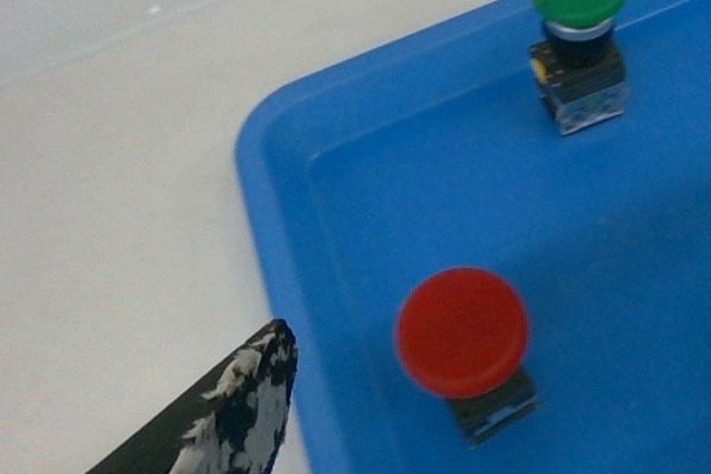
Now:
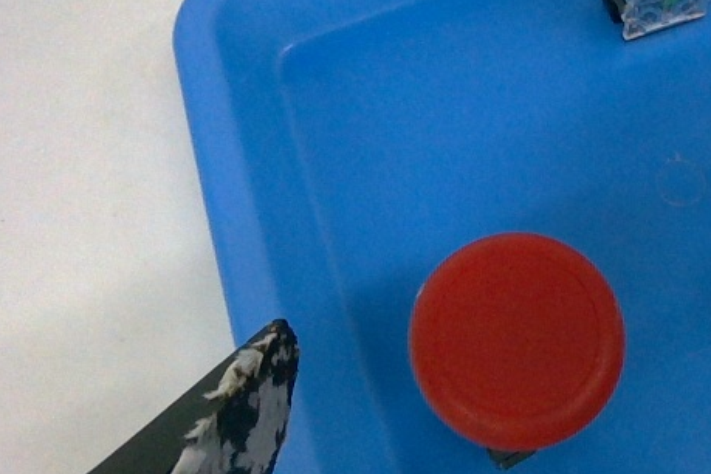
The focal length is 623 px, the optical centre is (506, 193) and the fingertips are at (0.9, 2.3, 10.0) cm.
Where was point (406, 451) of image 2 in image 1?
[408, 447]
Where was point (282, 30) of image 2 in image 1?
[311, 143]
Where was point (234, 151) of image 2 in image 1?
[281, 230]
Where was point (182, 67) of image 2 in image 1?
[241, 173]
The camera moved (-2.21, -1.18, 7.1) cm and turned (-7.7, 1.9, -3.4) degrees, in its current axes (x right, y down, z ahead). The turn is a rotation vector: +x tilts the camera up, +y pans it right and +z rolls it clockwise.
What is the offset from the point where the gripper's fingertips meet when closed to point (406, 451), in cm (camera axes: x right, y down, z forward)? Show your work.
Match in image 1: (408, 447)
Lens distortion: small
With the camera's turn undone = (408, 447) rotated by (7.7, -1.9, 3.4) degrees = (379, 349)
Shift in y = 349 − 451 = -102 px
Pixels from centre = 349 − 193 = 156 px
Depth = (focal length × move down − pixels from centre × move ahead) ÷ shift = (623 × (-1.18) − 156 × 7.1) ÷ (-102) = (-735.14 − 1107.6) ÷ (-102) = -1842.74 ÷ (-102) = 18.1 cm
Right of the camera = (x − centre x) × depth ÷ focal length = (406 − 506) × 18.1 ÷ 623 = -2.9 cm
Down from the camera = (y − centre y) × depth ÷ focal length = (451 − 193) × 18.1 ÷ 623 = 7.5 cm
From the fingertips = (right, down, depth) − fingertips = (-2.9, 7.5, 18.1) − (0.9, 2.3, 10.0) = (-3.8, 5.2, 8.1) cm
Between the fingers? no
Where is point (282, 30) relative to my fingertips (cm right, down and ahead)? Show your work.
Match in image 1: (311, 143)
Lens distortion: small
With the camera's turn undone = (311, 143) rotated by (7.7, -1.9, 3.4) degrees = (290, 44)
Shift in y = 44 − 30 = 14 px
Pixels from centre = 44 − 193 = -149 px
Depth = (focal length × move down − pixels from centre × move ahead) ÷ shift = (623 × (-1.18) − (-149) × 7.1) ÷ 14 = (-735.14 − (-1057.9)) ÷ 14 = 322.76 ÷ 14 = 23.1 cm
Right of the camera = (x − centre x) × depth ÷ focal length = (282 − 506) × 23.1 ÷ 623 = -8.3 cm
Down from the camera = (y − centre y) × depth ÷ focal length = (30 − 193) × 23.1 ÷ 623 = -6.0 cm
From the fingertips = (right, down, depth) − fingertips = (-8.3, -6.0, 23.1) − (0.9, 2.3, 10.0) = (-9.2, -8.3, 13.1) cm
Between the fingers? no
